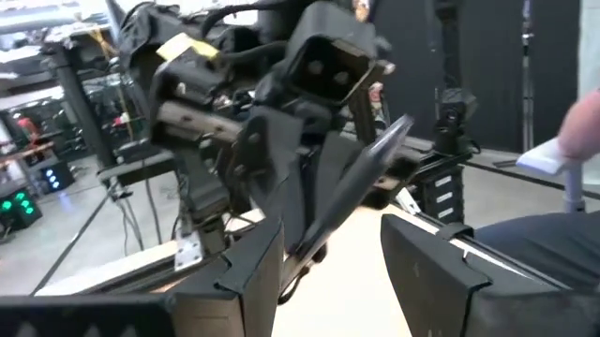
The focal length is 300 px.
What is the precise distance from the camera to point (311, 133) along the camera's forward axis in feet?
0.643

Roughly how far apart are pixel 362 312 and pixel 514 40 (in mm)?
2553

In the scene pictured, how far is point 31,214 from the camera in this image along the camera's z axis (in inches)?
149.17

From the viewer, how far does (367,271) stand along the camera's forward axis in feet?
1.505

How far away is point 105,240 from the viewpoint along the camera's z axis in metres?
2.825

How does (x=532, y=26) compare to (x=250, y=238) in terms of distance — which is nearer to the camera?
(x=250, y=238)

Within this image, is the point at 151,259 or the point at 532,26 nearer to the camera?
the point at 151,259

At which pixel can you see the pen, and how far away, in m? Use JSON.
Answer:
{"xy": [361, 178], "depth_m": 0.119}

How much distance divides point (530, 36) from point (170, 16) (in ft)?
8.406

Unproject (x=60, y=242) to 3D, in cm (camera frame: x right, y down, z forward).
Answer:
(-241.2, 71.3, 299.3)

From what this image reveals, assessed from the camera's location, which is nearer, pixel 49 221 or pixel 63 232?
pixel 63 232

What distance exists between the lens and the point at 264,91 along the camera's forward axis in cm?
19.4

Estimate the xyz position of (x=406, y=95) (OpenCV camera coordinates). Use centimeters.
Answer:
(113.5, -82.6, 330.6)

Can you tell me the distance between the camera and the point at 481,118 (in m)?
2.566

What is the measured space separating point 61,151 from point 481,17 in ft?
18.864

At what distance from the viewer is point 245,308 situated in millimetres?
61

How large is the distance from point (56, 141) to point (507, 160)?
5.913m

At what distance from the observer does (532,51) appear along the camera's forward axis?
210.2 cm
